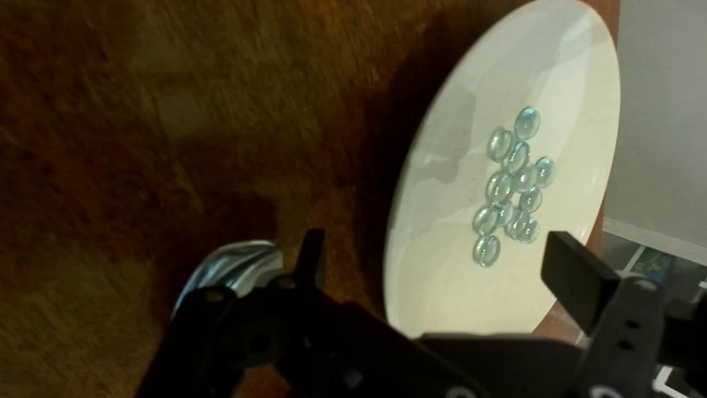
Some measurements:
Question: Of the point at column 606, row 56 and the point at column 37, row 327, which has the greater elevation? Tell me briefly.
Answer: It's the point at column 606, row 56.

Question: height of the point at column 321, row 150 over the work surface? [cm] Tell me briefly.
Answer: Its height is 0.0 cm.

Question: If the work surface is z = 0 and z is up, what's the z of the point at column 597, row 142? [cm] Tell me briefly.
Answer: It's 2.6 cm up.

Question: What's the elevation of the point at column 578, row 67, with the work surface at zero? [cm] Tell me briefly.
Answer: Its height is 2.2 cm.

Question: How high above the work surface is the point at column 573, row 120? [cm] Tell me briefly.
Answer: It's 1.7 cm up.

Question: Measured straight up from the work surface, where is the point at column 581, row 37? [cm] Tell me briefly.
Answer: It's 2.6 cm up.

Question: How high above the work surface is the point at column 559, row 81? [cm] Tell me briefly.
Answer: It's 1.7 cm up.

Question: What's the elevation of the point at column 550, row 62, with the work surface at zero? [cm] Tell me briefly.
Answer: It's 1.8 cm up.

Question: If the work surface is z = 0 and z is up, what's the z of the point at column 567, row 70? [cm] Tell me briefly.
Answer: It's 2.0 cm up.

